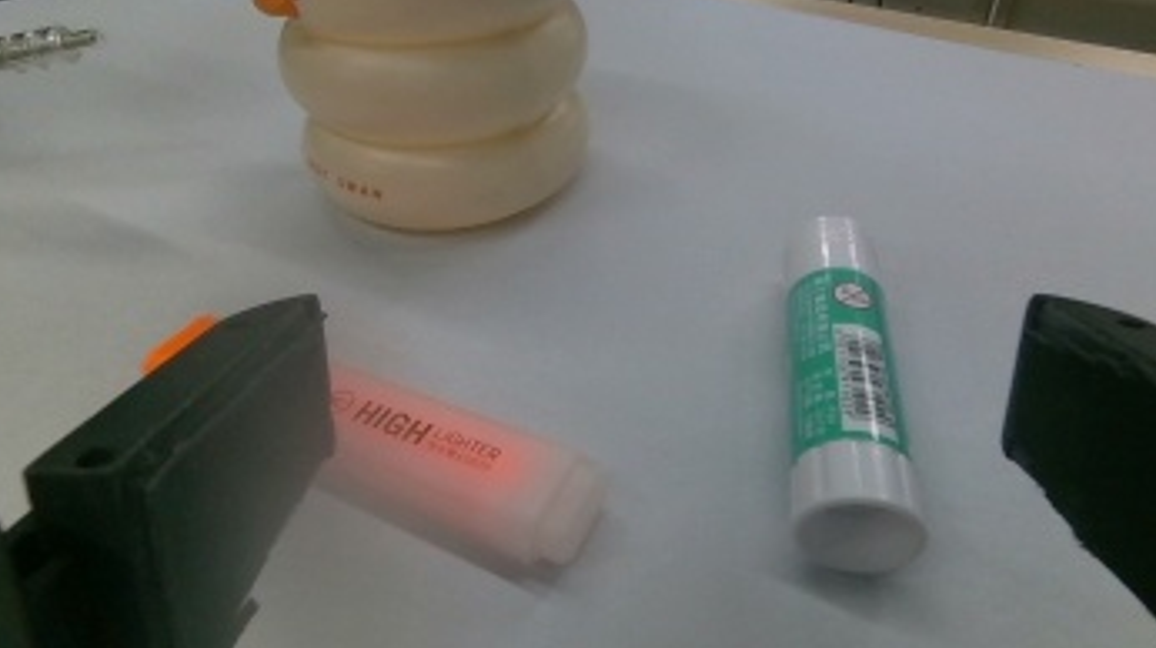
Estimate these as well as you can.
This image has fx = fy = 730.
Measured across, the glue stick seen at (860, 526) comes to 2 cm.
Out of the glue stick seen at (860, 526) and the pen seen at (25, 48), the one further from the camera is the pen.
